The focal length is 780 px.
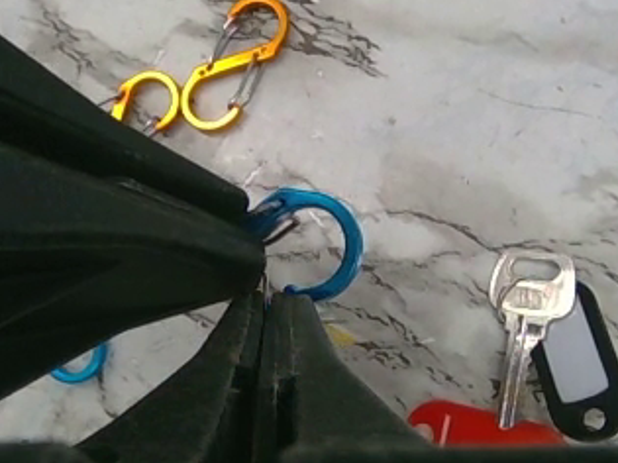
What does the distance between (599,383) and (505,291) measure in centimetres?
3.8

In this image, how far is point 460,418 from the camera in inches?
8.98

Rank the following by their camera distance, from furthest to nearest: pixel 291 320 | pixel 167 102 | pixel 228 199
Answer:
pixel 167 102 > pixel 228 199 > pixel 291 320

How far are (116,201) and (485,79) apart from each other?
0.162 meters

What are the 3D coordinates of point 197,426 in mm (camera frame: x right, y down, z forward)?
(-12, 21, 83)

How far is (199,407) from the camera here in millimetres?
90

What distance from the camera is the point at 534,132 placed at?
240 millimetres

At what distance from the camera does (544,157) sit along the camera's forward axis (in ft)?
0.782

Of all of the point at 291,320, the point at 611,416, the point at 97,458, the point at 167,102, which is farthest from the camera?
the point at 167,102

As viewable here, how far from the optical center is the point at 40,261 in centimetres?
11.7

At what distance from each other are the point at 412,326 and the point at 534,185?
0.057 metres

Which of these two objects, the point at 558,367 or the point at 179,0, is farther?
the point at 179,0

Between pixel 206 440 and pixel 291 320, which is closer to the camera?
pixel 206 440

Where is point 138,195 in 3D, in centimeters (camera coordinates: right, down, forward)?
(-2.7, -0.6, 12.2)

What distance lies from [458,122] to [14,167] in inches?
6.75

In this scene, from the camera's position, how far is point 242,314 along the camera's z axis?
128 mm

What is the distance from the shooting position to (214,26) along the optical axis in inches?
10.60

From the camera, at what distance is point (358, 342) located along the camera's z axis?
241 mm

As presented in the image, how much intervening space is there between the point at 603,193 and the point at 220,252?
5.63 inches

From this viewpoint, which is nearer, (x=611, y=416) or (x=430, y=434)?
(x=611, y=416)

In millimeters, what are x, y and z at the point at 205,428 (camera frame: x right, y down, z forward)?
(-11, 21, 83)

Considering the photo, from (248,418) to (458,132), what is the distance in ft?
0.565

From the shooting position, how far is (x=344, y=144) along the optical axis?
25.2 cm
